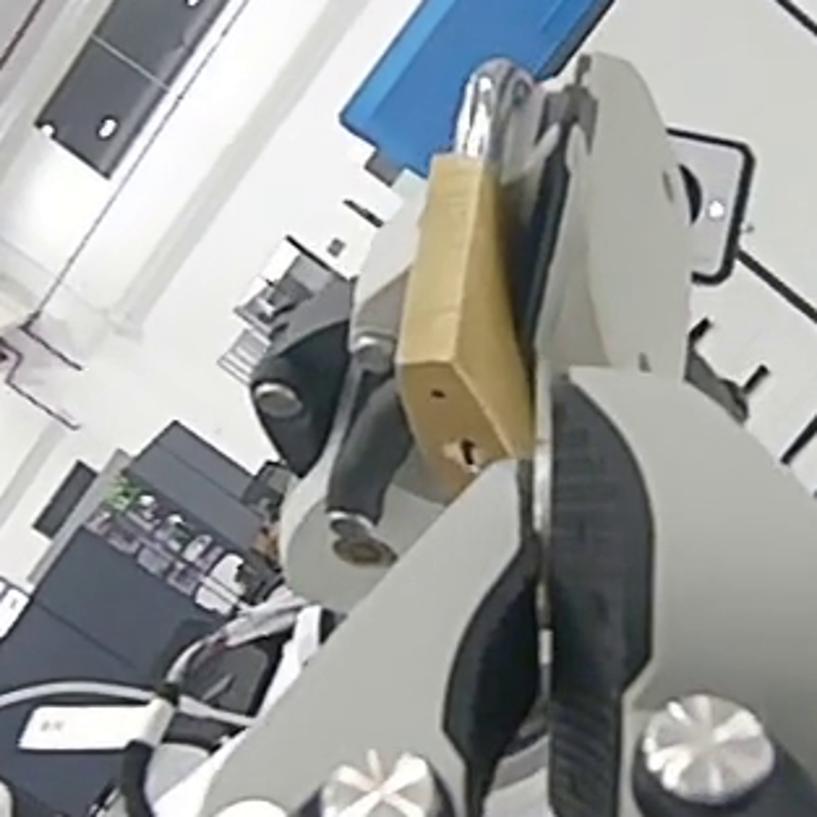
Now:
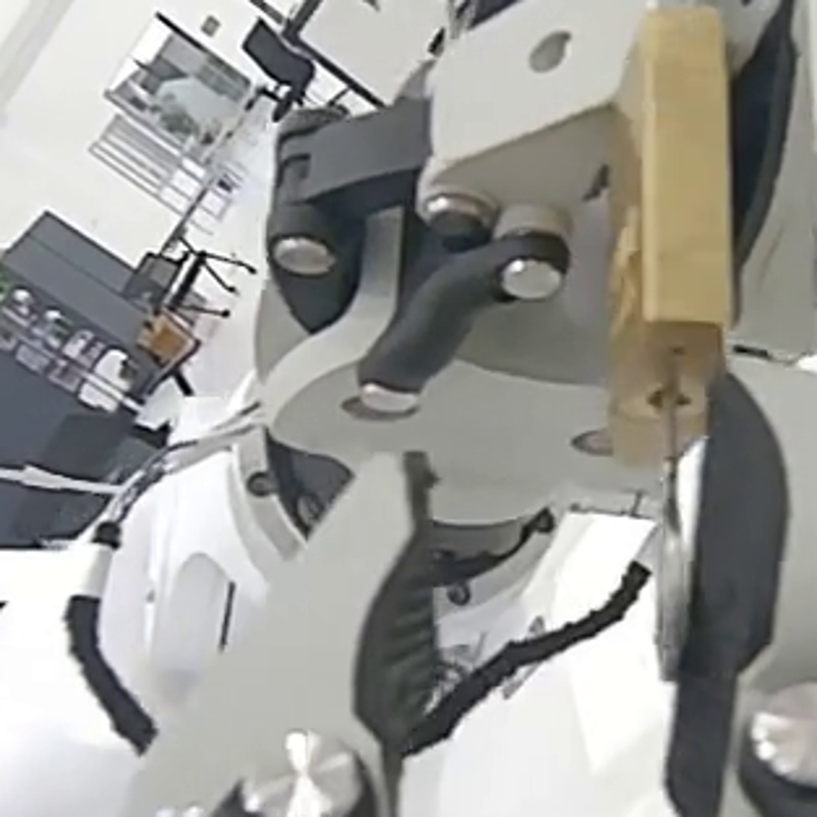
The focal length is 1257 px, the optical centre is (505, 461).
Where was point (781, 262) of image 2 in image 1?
moved
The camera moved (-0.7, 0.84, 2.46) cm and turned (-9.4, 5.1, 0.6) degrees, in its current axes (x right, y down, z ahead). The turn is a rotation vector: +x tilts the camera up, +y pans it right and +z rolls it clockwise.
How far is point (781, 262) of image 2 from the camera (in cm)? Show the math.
Same point in image 1: it moved, so can't triangulate
Estimated depth ≈ 14.2 cm
